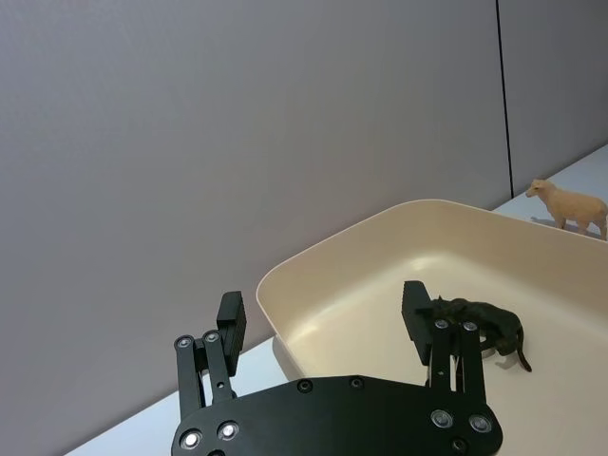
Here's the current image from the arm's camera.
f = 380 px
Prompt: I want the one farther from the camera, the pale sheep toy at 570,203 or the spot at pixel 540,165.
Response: The spot at pixel 540,165, I'd say.

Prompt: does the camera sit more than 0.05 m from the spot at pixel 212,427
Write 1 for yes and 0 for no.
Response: 1

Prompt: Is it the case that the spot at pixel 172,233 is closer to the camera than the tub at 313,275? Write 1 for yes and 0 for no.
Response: 1

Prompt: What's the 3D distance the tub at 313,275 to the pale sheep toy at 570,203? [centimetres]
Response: 29.5 cm

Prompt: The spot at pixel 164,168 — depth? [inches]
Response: The spot at pixel 164,168 sits about 12.8 in away.

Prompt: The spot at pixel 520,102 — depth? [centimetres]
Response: It's about 52.2 cm away.

